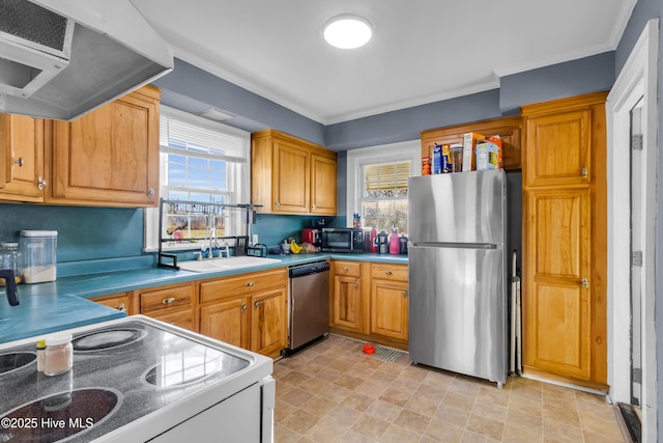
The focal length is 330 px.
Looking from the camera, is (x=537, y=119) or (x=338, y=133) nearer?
(x=537, y=119)

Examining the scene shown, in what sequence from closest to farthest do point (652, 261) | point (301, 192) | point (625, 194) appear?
point (652, 261), point (625, 194), point (301, 192)

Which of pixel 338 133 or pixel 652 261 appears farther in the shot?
pixel 338 133

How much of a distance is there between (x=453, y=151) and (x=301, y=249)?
195 cm

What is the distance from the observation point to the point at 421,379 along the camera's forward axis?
8.78 feet

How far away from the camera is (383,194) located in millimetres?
4066

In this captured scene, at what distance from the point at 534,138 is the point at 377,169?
1838 mm

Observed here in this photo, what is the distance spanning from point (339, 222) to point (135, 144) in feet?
8.51

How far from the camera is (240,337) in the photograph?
2.64 metres

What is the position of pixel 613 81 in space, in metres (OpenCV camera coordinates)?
(1.97, -0.98, 2.29)

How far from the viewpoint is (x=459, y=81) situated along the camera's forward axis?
2.88 m

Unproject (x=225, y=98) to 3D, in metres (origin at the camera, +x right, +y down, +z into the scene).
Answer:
(-0.90, -1.04, 2.78)

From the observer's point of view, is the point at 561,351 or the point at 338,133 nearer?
the point at 561,351

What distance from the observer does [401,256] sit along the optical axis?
3529mm

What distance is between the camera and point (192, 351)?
929mm

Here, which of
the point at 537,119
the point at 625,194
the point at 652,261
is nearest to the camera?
the point at 652,261

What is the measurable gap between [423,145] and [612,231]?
5.75ft

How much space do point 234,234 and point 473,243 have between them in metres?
2.26

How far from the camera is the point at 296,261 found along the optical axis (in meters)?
3.13

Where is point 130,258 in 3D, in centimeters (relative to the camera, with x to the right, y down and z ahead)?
(-150, 28, 244)

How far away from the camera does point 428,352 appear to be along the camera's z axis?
2.83 meters

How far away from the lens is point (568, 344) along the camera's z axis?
2.51 metres

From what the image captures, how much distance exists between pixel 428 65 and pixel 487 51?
0.43m
